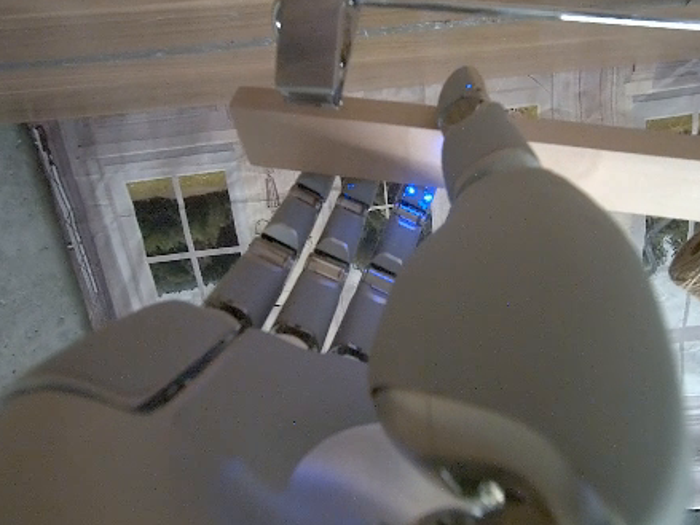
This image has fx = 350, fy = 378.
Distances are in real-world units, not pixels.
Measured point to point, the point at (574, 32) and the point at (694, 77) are 385 millimeters apart.
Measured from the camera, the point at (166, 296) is 678 millimeters away.
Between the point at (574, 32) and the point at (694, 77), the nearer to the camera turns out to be the point at (574, 32).
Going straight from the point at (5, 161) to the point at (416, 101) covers 666 millimeters.
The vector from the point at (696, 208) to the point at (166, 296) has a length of 726 millimeters.
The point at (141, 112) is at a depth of 596 millimeters.
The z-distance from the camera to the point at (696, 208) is 123 millimeters.
